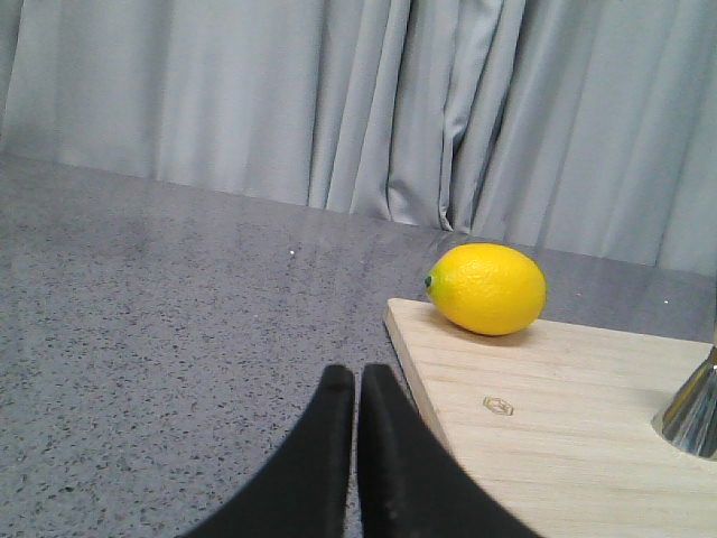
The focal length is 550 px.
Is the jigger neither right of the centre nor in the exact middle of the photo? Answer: no
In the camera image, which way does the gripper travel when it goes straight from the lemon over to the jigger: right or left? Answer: right
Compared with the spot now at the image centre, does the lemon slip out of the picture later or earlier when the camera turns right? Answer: later
